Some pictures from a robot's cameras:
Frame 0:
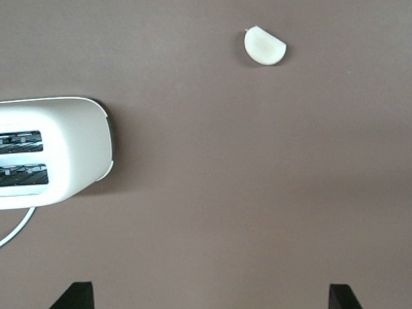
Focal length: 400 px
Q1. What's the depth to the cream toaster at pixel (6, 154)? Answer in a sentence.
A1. The picture puts the cream toaster at pixel (6, 154) at a depth of 527 mm.

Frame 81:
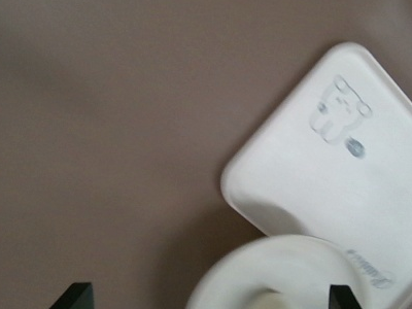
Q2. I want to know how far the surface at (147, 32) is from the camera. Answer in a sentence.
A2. Looking through the camera, the surface at (147, 32) is about 376 mm away.

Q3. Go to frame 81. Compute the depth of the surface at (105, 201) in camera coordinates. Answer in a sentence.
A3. The surface at (105, 201) has a depth from the camera of 403 mm.

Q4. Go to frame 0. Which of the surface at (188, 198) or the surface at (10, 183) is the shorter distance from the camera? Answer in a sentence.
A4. Between the surface at (188, 198) and the surface at (10, 183), the lens is nearest to the surface at (10, 183).

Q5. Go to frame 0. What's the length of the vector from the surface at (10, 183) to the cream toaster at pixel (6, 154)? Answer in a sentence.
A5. distance from the surface at (10, 183) to the cream toaster at pixel (6, 154) is roughly 41 mm

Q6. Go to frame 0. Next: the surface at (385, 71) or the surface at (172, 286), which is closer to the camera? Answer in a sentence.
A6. Of the surface at (172, 286) and the surface at (385, 71), the one nearer the lens is the surface at (385, 71).

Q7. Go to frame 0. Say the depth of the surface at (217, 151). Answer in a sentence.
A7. The picture puts the surface at (217, 151) at a depth of 634 mm.

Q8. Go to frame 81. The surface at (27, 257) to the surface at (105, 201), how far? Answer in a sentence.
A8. The 3D distance between the surface at (27, 257) and the surface at (105, 201) comes to 93 mm.

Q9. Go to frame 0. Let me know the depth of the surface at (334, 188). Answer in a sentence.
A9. The surface at (334, 188) has a depth from the camera of 626 mm.

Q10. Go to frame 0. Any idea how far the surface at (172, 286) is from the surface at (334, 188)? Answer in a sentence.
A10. The surface at (172, 286) and the surface at (334, 188) are 317 mm apart.

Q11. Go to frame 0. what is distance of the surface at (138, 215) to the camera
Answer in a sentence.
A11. The camera sees the surface at (138, 215) at a depth of 668 mm.

